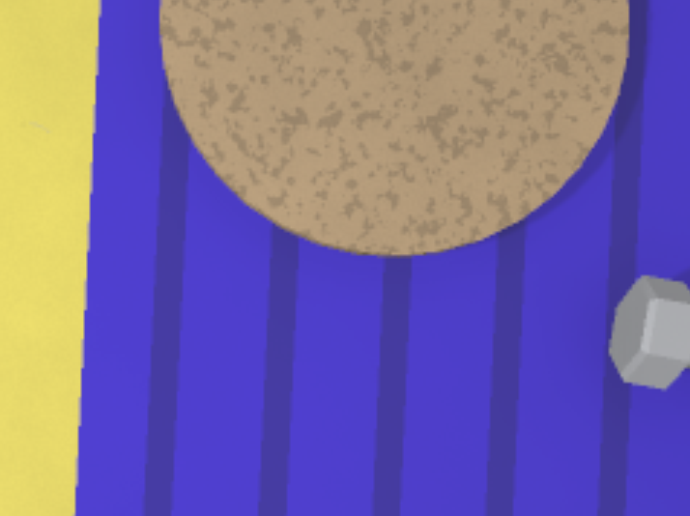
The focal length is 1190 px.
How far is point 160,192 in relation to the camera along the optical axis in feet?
0.797

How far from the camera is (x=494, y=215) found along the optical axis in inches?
9.79

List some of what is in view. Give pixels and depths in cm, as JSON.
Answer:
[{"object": "coaster", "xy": [392, 27], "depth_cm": 25.0}]

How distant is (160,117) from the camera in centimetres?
24.5

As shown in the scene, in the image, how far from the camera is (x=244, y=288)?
24.3cm

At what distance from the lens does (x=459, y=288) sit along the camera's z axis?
250 mm
